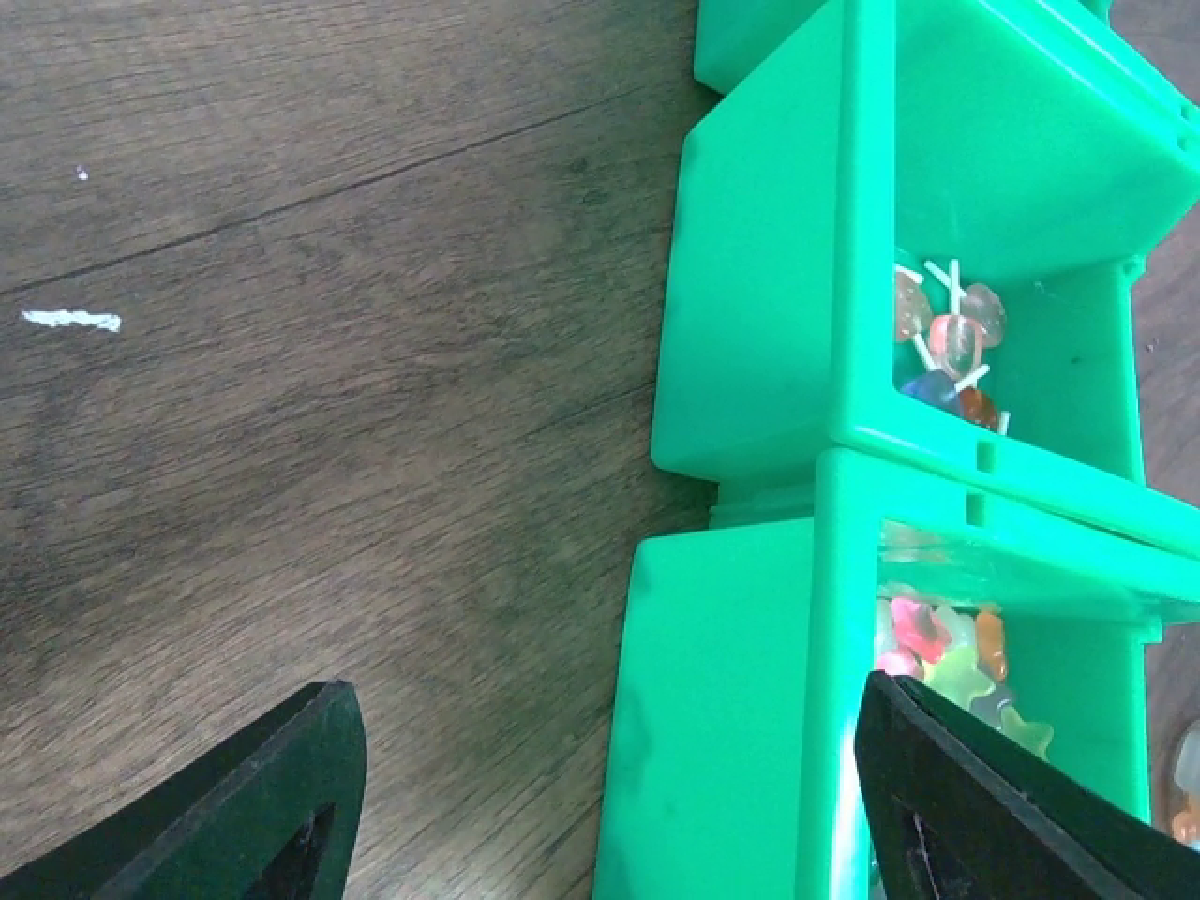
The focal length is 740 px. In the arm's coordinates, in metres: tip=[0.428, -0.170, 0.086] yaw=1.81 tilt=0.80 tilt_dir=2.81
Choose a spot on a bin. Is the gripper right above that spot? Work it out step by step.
Bin: at (910, 130)
Spot straight below the gripper: (444, 681)
Error right in the image ≈ 0.110 m
Error up in the image ≈ 0.143 m
Image right, in the arm's axes = (cos(yaw), sin(yaw)) = (cos(1.81), sin(1.81)) = (-0.237, 0.972)
Image up, in the arm's axes = (-sin(yaw), cos(yaw)) = (-0.972, -0.237)
Move = error right × image right + error up × image up = 0.110 × (-0.237, 0.972) + 0.143 × (-0.972, -0.237) = (-0.165, 0.073) m
Target = tip + move = (0.428, -0.170) + (-0.165, 0.073) = (0.263, -0.097) m
Distance to move = √((-0.165)² + 0.073²) = 0.180 m
Lined up (within 0.02 m)? 0.180 ≥ 0.02, so no
